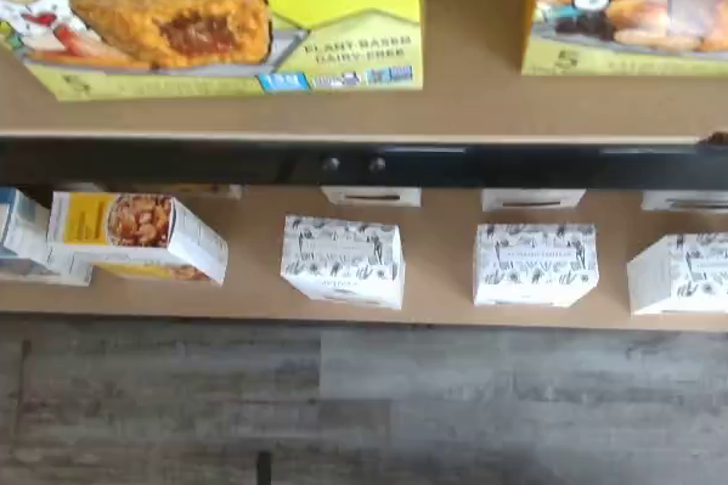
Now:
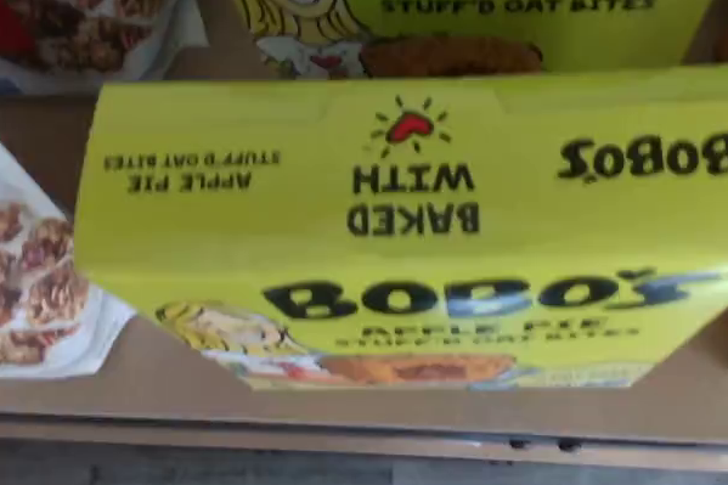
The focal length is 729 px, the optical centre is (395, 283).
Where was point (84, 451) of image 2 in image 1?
[15, 325]
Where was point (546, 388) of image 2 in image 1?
[344, 93]
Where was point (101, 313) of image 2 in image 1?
out of view
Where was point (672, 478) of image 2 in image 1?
[588, 341]
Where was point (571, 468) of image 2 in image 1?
[491, 332]
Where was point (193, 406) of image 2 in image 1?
[3, 119]
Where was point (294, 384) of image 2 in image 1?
[87, 78]
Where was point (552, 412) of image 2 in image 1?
[349, 116]
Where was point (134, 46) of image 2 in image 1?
out of view
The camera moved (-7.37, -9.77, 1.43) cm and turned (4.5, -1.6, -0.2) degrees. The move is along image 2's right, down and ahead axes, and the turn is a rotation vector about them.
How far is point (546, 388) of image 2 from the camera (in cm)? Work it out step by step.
Match in image 1: (344, 93)
Lens distortion: small
Corrected for the turn = (344, 93) rotated by (-4.5, 1.6, 0.2) degrees = (366, 153)
Shift in y = 153 - 388 = -235 px
Pixels from centre = 153 - 283 = -130 px
Depth = (focal length * move down - pixels from centre * move ahead) / shift = (729 * (-9.77) - (-130) * 1.43) / (-235) = (-7122.33 - (-185.9)) / (-235) = -6936.43 / (-235) = 29.5 cm
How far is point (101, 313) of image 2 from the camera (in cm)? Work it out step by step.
Match in image 1: out of view, so can't triangulate
Depth: about 29.8 cm
